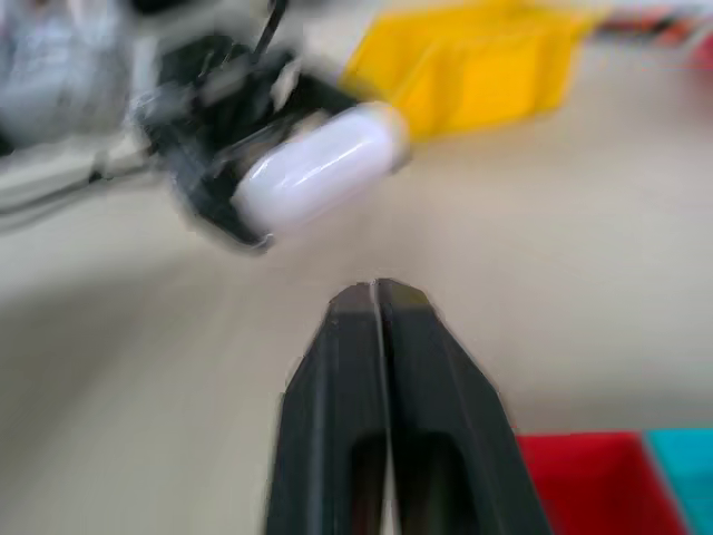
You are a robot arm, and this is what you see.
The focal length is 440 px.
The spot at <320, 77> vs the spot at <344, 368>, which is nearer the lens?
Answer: The spot at <344, 368>
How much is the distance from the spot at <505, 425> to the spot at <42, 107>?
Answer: Approx. 10.6 inches
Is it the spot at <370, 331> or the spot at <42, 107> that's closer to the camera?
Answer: The spot at <370, 331>
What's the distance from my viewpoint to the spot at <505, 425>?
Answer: Approx. 2.4 inches
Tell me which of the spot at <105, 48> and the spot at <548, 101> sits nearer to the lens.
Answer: The spot at <105, 48>
